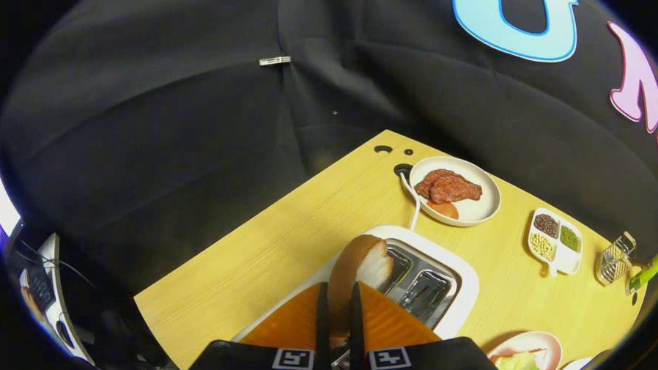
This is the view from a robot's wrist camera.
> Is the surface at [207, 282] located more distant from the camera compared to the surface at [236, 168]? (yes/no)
No.
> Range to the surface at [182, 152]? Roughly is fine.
60 centimeters.
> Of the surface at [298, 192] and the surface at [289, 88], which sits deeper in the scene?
The surface at [289, 88].
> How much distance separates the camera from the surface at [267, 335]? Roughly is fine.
8 centimeters.
